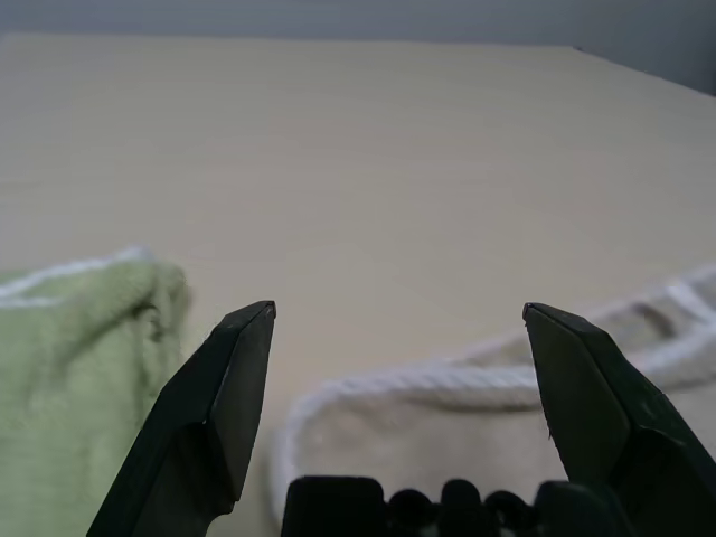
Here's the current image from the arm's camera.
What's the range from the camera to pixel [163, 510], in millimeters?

67 mm

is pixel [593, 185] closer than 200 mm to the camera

Nope

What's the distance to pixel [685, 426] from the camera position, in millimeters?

71 mm

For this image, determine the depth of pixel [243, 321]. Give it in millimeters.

104 mm

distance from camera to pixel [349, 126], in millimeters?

498 mm

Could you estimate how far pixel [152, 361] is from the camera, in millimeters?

190 mm

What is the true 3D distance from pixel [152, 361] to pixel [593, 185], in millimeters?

415 mm

